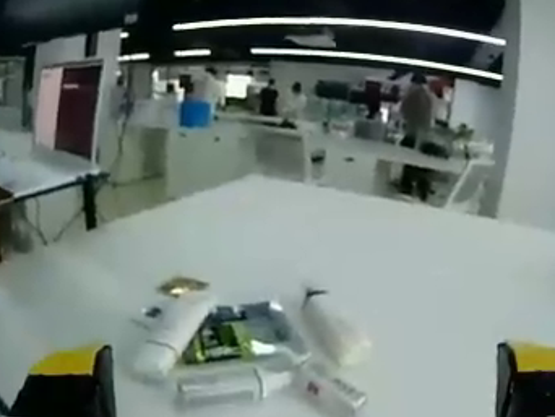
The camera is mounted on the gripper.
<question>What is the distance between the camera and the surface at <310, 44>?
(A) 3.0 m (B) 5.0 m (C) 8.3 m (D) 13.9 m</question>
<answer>(B)</answer>
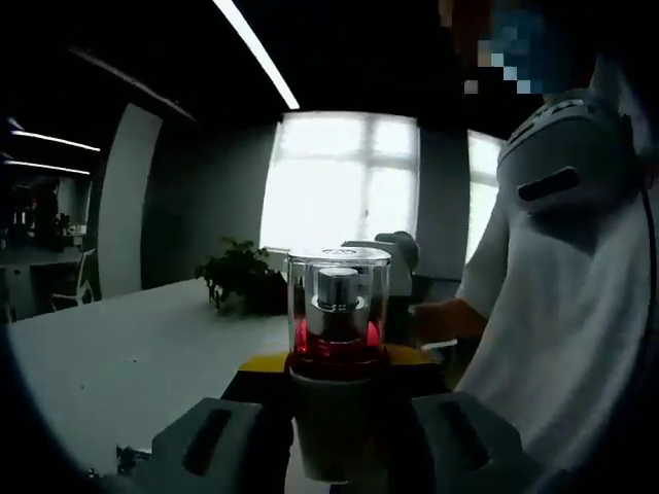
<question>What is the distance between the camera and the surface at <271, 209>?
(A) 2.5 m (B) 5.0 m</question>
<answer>(A)</answer>
